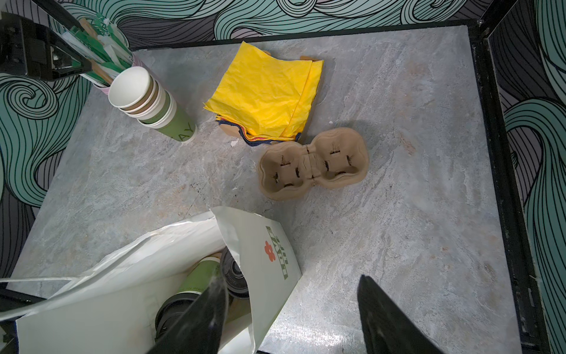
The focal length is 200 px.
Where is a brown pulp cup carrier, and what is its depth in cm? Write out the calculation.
Position in the image: (331, 162)
Endpoints: (259, 177), (367, 150)
Size in pixels = √((367 - 259)² + (177 - 150)²) = 111 px
Real size ≈ 21.6 cm
Depth = focal length · real size / size in pixels = 200 · 21.6 / 111 = 38.9 cm
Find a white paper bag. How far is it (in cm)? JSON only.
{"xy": [97, 317], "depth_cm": 23.3}
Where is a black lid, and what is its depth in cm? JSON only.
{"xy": [236, 284], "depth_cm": 29.1}
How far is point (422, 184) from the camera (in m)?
0.41
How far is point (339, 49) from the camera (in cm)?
54.4
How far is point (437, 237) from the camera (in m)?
0.38
